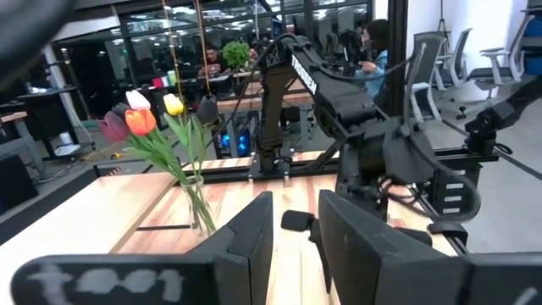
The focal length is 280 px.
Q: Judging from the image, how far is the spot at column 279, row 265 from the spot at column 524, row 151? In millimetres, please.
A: 3233
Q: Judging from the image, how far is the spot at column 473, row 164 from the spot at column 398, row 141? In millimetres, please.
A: 626
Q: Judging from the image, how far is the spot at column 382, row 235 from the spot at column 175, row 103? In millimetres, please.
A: 577
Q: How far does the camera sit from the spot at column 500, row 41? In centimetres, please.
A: 327.4
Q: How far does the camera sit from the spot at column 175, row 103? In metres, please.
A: 0.580
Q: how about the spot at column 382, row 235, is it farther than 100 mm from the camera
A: No
